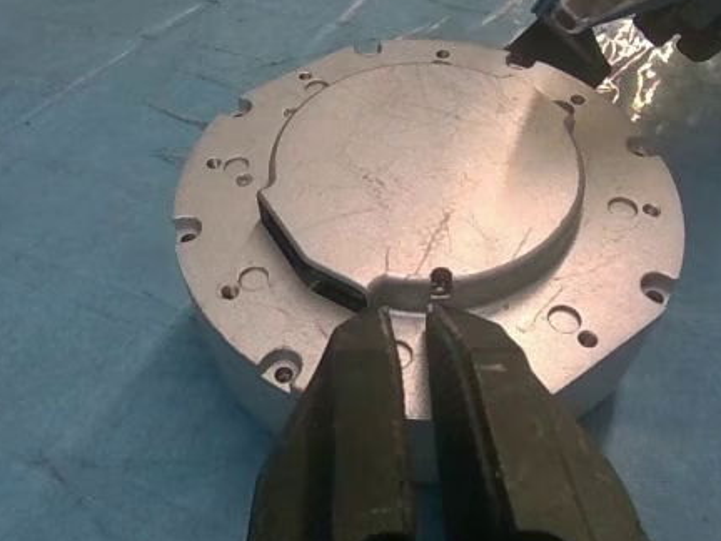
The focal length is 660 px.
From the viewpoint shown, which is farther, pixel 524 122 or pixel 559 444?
pixel 524 122

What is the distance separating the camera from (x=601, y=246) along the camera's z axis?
115 millimetres

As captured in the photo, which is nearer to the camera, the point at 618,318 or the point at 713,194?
the point at 618,318

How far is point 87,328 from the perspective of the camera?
14.8 centimetres

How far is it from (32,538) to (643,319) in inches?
4.40

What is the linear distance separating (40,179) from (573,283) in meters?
0.153

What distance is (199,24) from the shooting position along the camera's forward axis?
0.257 m

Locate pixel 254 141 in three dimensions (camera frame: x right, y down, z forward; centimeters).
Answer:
(-2.2, -2.7, 13.5)

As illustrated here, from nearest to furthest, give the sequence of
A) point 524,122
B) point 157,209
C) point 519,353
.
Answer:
point 519,353 < point 524,122 < point 157,209

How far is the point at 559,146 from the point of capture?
12.5 centimetres

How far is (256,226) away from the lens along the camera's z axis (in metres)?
0.121

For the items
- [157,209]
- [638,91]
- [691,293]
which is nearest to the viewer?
[691,293]

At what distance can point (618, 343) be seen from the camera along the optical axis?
0.103 m

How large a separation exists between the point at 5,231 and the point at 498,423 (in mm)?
153

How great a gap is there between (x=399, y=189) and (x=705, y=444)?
78 mm

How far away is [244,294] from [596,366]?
58mm

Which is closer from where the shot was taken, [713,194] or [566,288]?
[566,288]

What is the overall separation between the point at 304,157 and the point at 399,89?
28mm

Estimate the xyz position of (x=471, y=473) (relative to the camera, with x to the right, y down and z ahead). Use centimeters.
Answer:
(1.2, 2.1, 6.9)

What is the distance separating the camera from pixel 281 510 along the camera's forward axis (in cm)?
6.2

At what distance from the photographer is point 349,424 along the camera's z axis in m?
0.067

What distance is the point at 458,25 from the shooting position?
255mm

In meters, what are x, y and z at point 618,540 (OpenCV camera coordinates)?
(0.023, 0.024, 0.059)
